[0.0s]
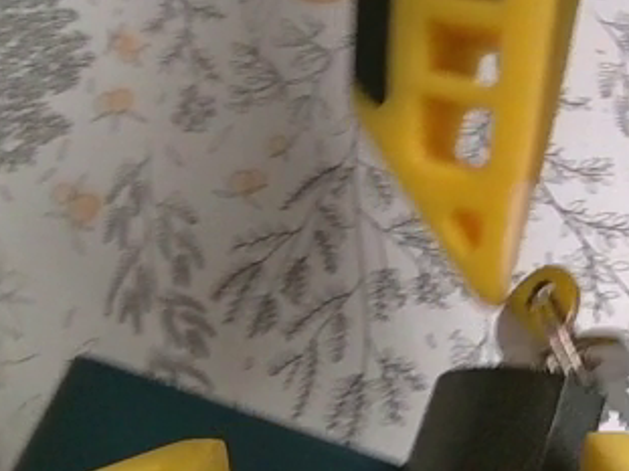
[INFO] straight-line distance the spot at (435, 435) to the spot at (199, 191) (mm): 199
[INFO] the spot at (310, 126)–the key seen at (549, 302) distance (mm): 196
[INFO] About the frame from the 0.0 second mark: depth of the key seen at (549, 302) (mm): 116
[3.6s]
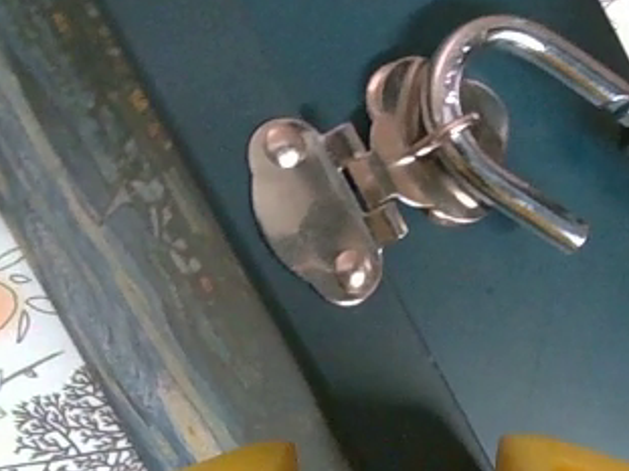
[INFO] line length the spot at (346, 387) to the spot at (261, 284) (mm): 15
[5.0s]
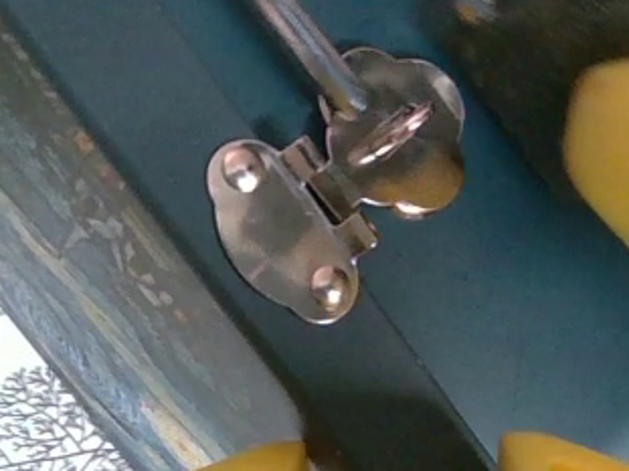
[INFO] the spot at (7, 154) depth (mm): 108
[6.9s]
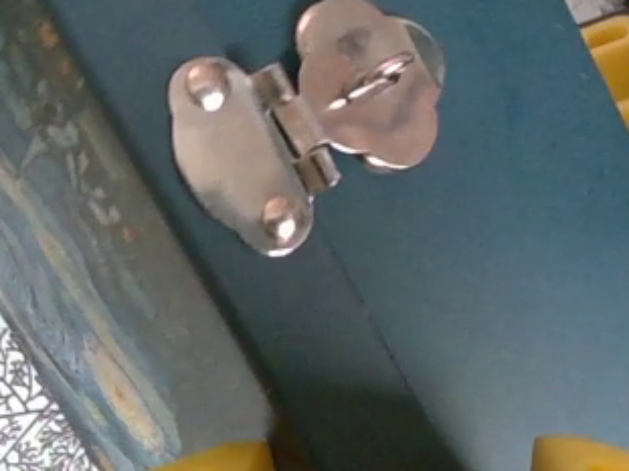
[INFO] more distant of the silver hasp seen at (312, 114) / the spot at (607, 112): spot at (607, 112)
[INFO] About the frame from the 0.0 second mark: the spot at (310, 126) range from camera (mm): 302
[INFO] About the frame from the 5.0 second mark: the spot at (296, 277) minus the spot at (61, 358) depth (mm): -93
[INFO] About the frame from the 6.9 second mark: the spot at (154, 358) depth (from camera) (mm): 112
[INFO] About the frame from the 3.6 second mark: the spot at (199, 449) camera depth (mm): 145
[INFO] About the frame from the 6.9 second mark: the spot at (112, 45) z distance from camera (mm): 83
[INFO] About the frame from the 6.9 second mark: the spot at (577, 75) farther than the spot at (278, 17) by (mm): 24
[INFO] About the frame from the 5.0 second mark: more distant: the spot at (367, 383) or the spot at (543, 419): spot at (543, 419)
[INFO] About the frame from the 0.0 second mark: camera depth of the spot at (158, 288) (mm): 285
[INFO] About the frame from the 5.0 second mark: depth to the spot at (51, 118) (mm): 86
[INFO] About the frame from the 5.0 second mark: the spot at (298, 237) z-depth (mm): 87
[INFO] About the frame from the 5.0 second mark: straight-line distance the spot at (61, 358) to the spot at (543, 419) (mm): 110
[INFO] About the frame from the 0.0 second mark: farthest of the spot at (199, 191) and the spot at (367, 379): spot at (199, 191)
